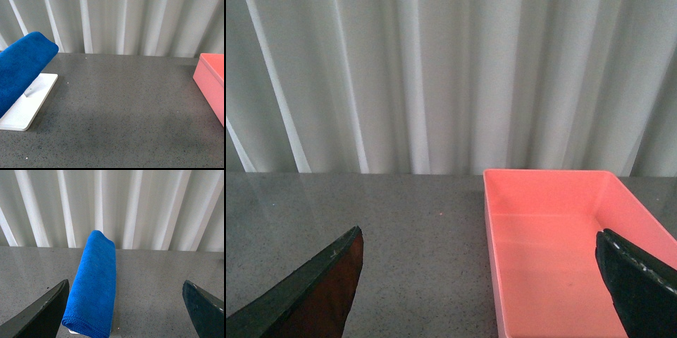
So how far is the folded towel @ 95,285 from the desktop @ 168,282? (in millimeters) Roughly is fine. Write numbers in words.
Three hundred ten millimetres.
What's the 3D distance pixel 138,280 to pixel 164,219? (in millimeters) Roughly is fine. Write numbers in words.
Three hundred eight millimetres.
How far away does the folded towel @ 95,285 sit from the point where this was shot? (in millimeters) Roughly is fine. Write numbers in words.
Three hundred twenty millimetres.
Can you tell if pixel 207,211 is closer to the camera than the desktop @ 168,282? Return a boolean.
False
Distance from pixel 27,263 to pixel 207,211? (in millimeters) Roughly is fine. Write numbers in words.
Seven hundred ninety millimetres.
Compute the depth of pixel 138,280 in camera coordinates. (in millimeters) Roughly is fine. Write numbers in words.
Five hundred eight millimetres.
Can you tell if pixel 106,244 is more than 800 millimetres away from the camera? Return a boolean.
False
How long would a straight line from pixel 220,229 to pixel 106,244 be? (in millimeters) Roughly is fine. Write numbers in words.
Five hundred eighty millimetres.
